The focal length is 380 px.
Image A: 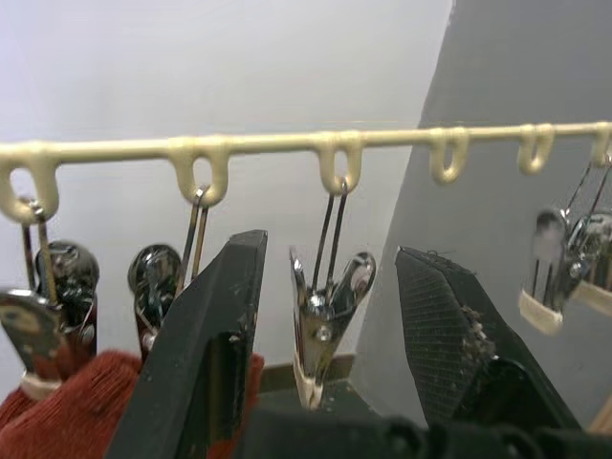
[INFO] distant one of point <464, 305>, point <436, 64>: Point <436, 64>
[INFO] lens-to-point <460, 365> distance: 6.9cm
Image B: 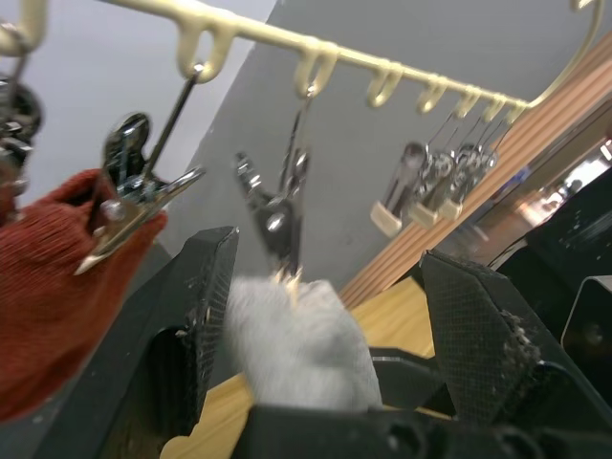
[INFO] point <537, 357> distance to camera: 6.4cm
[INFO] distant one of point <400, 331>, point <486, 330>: Point <400, 331>
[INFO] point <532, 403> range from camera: 6.5cm
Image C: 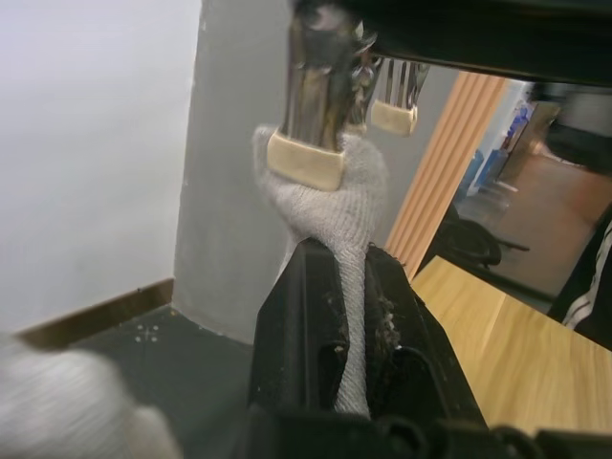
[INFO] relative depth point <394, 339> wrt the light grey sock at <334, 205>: -2.3cm
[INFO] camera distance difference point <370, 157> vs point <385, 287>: 2.5cm
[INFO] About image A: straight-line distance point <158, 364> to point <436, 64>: 93.9cm
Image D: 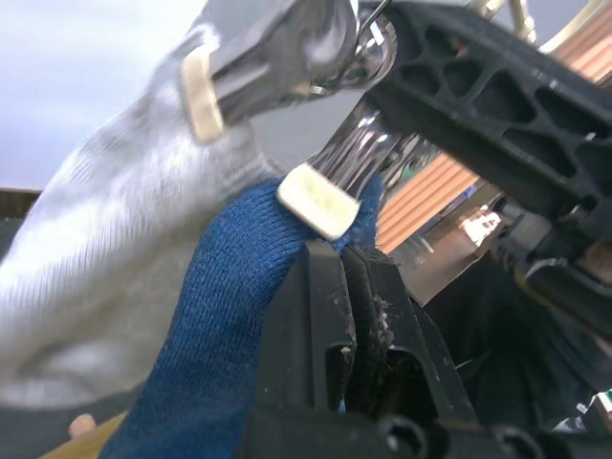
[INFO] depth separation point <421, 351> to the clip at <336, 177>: 3.9cm
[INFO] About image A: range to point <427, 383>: 7.9cm
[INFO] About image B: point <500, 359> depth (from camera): 7.0cm
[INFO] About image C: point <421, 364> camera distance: 6.2cm
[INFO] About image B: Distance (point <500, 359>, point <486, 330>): 0.7cm
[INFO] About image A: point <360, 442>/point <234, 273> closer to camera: Point <360, 442>
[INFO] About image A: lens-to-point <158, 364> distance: 6.0cm
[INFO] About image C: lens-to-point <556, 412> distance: 30.7cm
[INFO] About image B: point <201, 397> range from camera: 7.5cm
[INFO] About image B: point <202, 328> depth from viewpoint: 6.8cm
